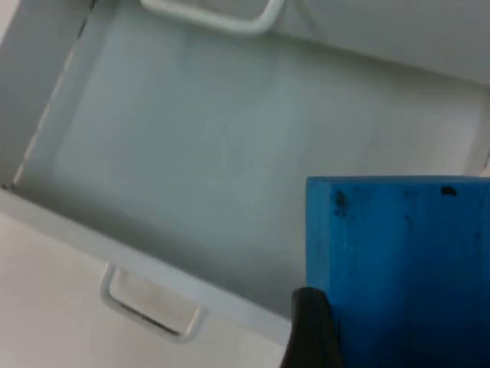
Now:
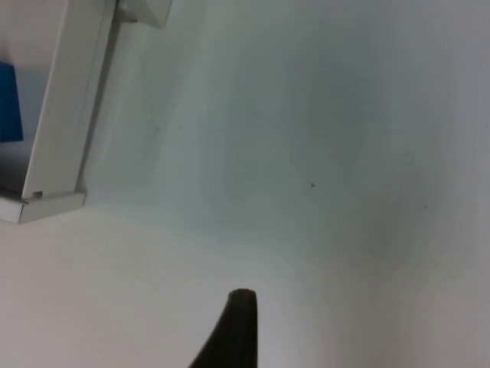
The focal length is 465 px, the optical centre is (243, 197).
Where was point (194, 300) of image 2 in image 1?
out of view
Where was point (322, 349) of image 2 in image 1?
out of view
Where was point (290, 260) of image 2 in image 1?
out of view
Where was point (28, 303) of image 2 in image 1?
out of view
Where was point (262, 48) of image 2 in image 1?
out of view
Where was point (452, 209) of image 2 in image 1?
out of view
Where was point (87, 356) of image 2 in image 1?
out of view
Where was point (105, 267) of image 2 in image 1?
out of view
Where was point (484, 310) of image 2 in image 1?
out of view
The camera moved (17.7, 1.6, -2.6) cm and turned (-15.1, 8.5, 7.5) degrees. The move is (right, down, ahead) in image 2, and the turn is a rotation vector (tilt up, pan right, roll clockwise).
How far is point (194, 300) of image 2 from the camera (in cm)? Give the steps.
Match in image 1: out of view, so can't triangulate
Estimated depth ≈ 31.1 cm
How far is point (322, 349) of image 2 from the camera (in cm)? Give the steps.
Match in image 1: out of view, so can't triangulate
Estimated depth ≈ 30.2 cm
